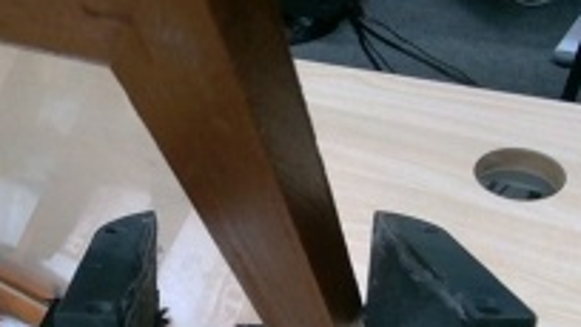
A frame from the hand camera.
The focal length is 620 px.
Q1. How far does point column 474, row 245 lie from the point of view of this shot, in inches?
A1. 13.7

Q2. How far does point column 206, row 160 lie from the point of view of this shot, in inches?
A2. 2.7

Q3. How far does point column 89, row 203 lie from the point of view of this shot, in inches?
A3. 4.5

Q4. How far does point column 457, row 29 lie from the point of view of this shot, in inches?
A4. 68.2

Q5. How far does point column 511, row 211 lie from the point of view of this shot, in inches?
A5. 14.4

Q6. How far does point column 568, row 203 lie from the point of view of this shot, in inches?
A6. 14.5

